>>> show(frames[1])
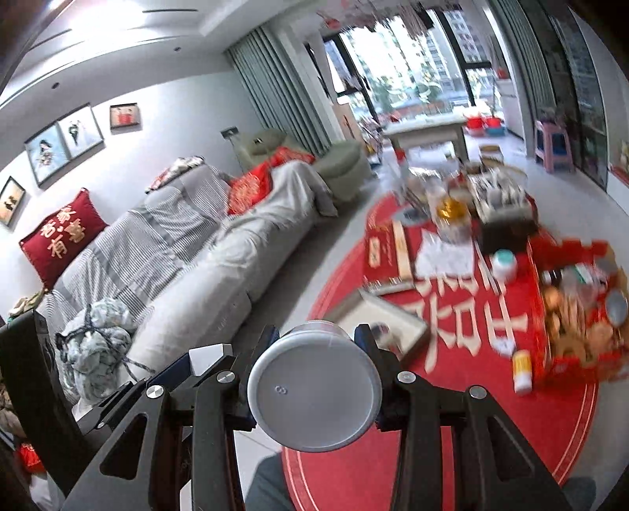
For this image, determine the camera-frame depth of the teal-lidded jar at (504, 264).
0.39 m
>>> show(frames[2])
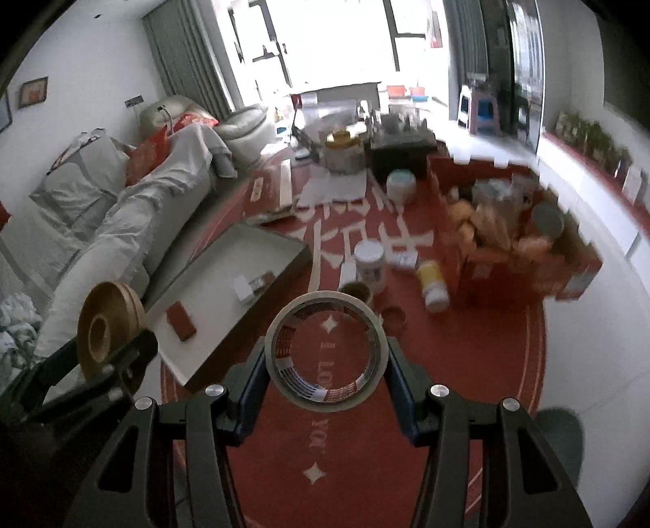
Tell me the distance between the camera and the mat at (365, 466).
0.20 m
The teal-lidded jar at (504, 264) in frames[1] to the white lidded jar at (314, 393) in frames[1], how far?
0.50 m
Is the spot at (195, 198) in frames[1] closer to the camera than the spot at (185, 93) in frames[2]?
Yes
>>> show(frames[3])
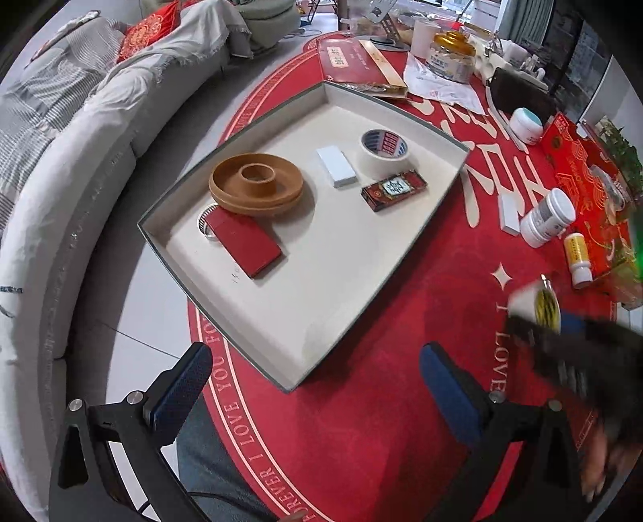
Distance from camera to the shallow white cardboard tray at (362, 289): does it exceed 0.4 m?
No
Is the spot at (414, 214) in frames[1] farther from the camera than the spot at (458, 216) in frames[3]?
Yes
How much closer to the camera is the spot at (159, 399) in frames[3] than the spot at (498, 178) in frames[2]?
0.31 m
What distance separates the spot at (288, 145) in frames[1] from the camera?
2.31 m
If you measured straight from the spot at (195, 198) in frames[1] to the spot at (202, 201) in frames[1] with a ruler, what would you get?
0.06 m
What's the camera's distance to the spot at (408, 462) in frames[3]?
0.14 m
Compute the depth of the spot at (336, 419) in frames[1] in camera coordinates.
0.07 m
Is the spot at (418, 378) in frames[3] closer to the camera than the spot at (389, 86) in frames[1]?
Yes
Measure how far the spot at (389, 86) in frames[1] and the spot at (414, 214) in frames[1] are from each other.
3.51 m
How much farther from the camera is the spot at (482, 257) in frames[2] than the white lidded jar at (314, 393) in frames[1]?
0.16 m
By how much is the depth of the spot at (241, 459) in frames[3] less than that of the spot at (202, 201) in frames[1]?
1.42 m
